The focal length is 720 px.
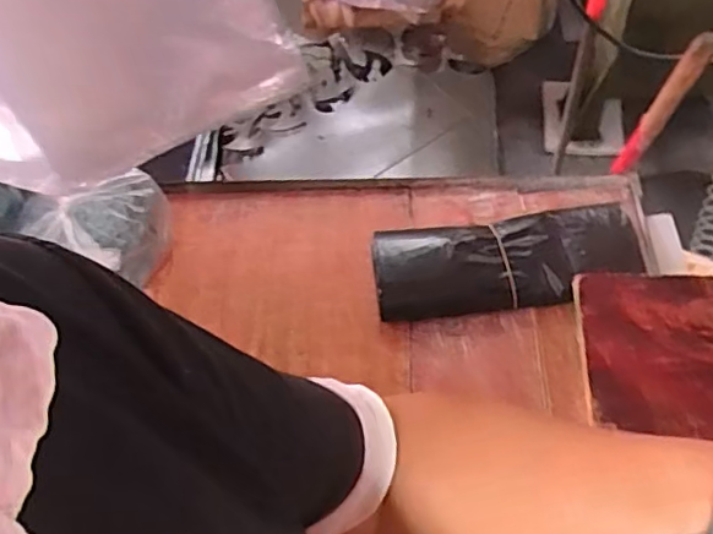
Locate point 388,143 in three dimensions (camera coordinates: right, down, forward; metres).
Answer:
(0.078, -0.295, 1.719)

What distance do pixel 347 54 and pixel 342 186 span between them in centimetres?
101.2

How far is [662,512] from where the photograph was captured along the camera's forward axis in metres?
0.335

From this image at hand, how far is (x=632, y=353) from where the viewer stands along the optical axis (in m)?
0.536

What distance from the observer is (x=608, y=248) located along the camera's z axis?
0.820m

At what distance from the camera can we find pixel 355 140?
1.730 m

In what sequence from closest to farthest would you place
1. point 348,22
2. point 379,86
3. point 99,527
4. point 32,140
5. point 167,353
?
point 99,527 < point 167,353 < point 32,140 < point 379,86 < point 348,22

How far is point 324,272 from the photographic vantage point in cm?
85.9

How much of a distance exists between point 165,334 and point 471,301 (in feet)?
1.939

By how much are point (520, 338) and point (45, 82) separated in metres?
0.548

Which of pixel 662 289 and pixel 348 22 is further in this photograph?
pixel 348 22

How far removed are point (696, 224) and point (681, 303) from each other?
124.9 centimetres

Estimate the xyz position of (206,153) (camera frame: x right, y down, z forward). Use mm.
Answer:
(-376, -284, 1794)

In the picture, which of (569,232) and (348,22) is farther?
(348,22)

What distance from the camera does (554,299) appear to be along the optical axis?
2.662ft

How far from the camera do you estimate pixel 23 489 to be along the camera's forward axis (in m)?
0.192

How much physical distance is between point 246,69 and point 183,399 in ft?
1.116

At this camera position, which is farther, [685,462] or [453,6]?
[453,6]

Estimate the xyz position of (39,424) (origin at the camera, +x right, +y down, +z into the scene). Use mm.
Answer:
(-90, 45, 203)

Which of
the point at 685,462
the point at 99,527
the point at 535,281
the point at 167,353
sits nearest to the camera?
the point at 99,527

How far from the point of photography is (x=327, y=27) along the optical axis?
6.998ft

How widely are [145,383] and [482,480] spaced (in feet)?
0.596

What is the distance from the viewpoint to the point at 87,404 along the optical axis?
222 millimetres
